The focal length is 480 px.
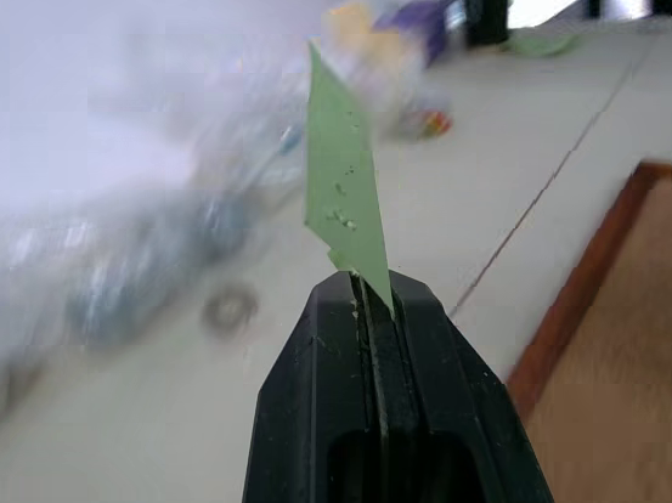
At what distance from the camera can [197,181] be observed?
1.511ft

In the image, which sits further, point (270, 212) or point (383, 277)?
point (270, 212)

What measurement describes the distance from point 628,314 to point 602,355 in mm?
35

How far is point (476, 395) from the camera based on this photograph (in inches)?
2.49

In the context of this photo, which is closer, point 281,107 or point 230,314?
point 230,314

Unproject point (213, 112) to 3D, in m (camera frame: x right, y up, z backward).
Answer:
(-0.117, 0.132, -0.453)

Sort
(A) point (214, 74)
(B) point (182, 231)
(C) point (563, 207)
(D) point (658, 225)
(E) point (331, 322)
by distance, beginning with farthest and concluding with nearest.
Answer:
(A) point (214, 74) > (B) point (182, 231) > (C) point (563, 207) > (D) point (658, 225) > (E) point (331, 322)

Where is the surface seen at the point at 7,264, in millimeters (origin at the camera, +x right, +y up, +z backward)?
(-249, -10, -354)

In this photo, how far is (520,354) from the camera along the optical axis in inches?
10.96

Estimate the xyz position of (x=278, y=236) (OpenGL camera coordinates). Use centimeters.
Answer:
(-5.3, 1.4, -44.6)

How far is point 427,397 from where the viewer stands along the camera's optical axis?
0.199ft

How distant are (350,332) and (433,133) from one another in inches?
18.68

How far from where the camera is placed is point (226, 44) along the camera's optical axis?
467mm

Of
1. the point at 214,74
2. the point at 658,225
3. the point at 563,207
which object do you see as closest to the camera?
the point at 658,225

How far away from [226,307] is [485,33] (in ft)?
1.745

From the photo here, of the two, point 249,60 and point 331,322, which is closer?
point 331,322

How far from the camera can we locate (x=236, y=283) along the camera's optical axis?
0.404 metres

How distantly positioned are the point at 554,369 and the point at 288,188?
1.005 feet

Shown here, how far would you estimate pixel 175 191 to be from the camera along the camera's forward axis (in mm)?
450

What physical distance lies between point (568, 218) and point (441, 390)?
1.126ft

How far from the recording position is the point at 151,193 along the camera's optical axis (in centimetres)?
44.9

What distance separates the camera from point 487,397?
0.207 feet

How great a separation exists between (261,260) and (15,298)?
191 mm
